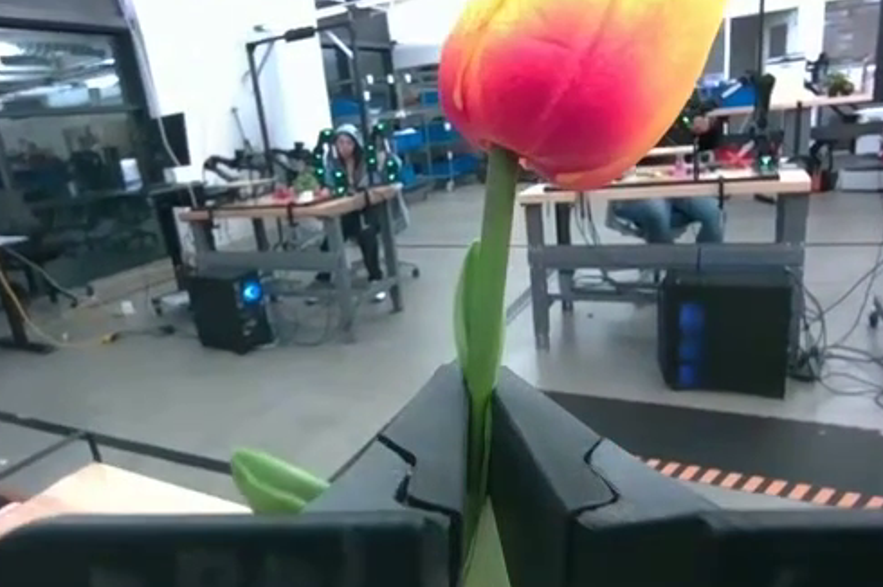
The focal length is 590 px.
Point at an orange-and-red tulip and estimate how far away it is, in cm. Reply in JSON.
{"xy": [581, 58], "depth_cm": 8.3}
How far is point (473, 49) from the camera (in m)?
0.089
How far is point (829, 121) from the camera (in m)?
4.598
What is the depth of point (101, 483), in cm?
50.3
